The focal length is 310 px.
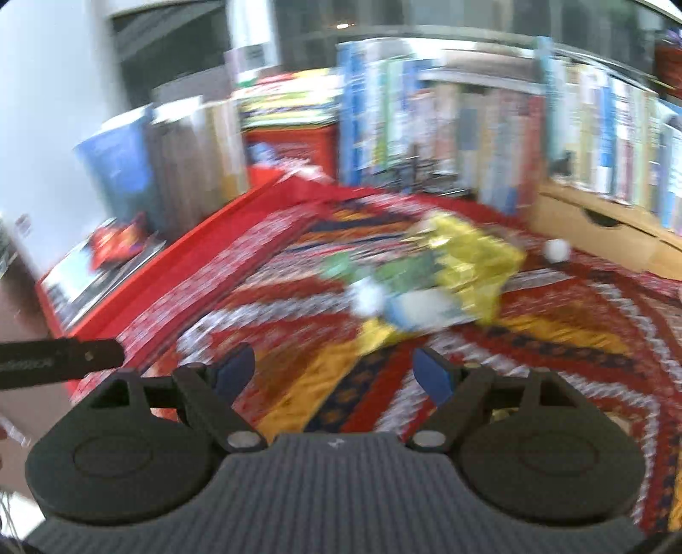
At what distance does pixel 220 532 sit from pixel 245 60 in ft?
2.991

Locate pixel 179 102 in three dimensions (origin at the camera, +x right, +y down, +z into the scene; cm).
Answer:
(-31.1, -33.3, 50.6)

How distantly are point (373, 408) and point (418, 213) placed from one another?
1.166ft

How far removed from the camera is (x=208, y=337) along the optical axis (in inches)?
14.25

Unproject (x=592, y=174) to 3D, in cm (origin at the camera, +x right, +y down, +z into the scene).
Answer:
(43.5, -16.7, 39.6)

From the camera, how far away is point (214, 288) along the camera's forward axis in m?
0.426

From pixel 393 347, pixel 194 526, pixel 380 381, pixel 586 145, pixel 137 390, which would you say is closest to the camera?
pixel 194 526

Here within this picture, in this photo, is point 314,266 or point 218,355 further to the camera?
point 314,266

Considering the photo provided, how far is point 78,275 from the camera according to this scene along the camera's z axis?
0.425 metres

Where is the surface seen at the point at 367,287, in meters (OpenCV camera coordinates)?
(0.031, 0.016, 0.340)

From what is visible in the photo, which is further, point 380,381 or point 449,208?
point 449,208

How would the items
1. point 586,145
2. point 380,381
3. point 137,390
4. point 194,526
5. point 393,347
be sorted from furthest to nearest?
point 586,145 > point 393,347 > point 380,381 > point 137,390 > point 194,526

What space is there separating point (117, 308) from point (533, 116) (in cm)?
66.9

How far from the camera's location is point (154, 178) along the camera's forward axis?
437 millimetres

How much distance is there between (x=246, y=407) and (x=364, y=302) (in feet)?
0.546

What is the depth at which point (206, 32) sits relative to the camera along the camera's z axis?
2.312ft

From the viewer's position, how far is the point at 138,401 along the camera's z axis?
2.51 inches

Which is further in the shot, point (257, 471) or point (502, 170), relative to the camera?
point (502, 170)

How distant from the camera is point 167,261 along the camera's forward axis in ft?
1.442

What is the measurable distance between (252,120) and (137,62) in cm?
73.8

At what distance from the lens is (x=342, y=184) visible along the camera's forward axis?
568mm

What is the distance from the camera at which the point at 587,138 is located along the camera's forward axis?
1.215ft
